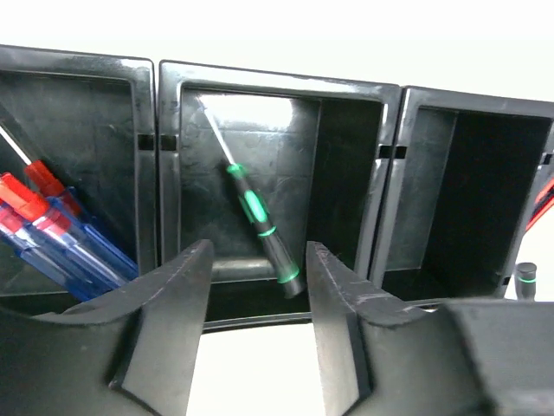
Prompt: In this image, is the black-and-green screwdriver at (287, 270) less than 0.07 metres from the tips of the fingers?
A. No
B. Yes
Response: A

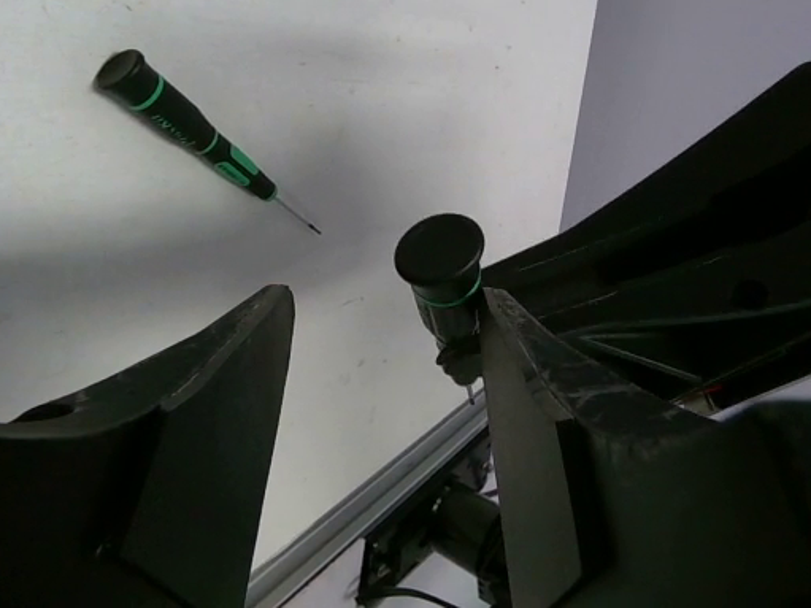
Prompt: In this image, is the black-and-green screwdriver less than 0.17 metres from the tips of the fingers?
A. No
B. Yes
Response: B

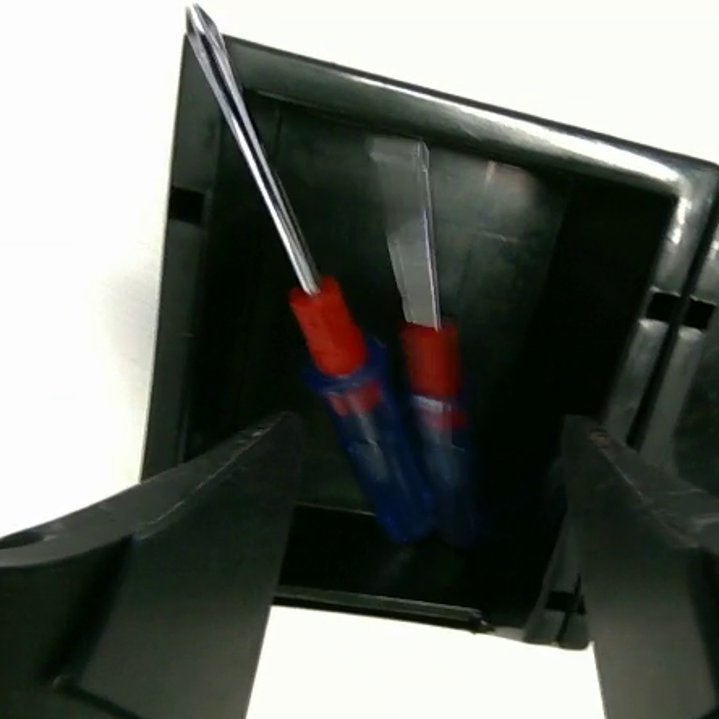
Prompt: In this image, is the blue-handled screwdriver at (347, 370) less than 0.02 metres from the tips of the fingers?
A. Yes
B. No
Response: B

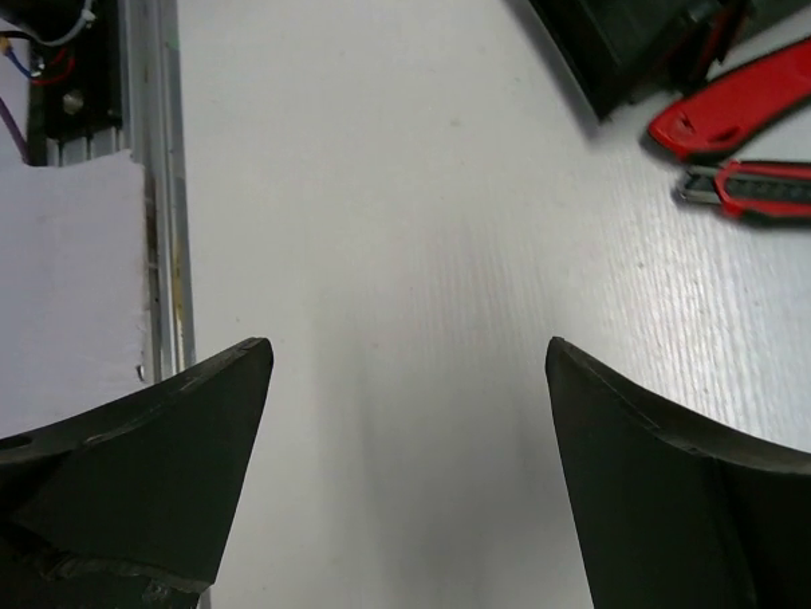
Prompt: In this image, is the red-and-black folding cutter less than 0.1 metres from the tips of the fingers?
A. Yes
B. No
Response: B

